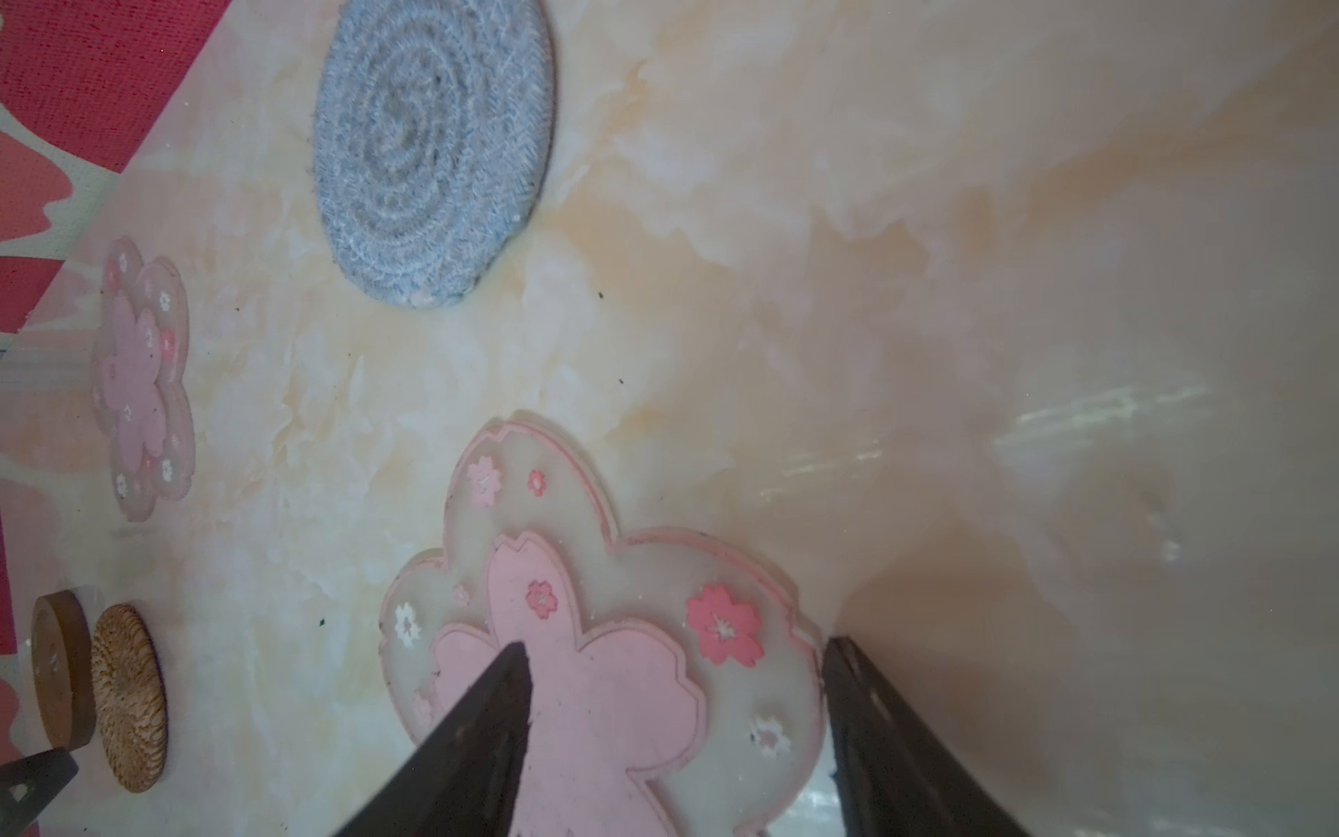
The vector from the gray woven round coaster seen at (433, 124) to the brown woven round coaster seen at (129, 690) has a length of 38.6cm.
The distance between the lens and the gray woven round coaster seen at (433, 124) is 13.9cm.
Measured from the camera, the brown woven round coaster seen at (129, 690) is 28.6cm away.
